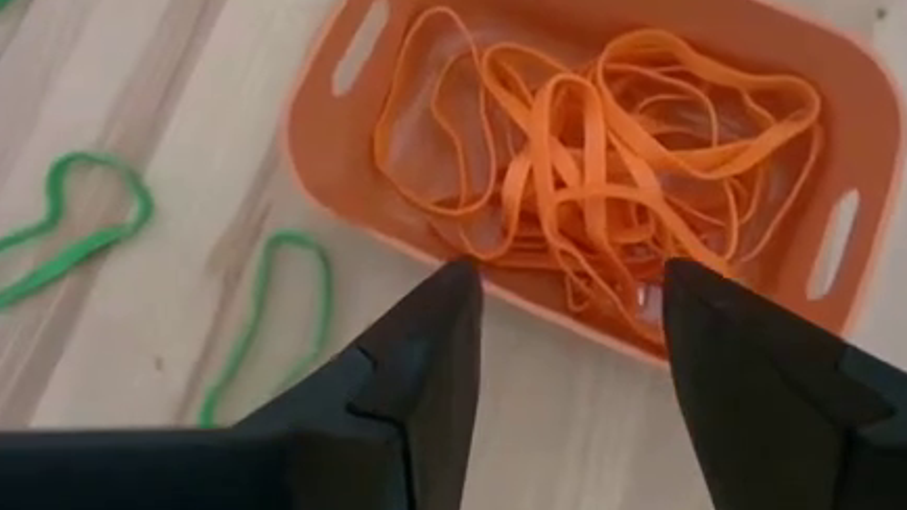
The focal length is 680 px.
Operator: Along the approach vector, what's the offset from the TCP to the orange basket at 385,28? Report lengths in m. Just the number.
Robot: 0.116
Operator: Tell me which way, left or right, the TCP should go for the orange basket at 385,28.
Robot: left
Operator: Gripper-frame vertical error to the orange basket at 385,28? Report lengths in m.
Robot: up by 0.024
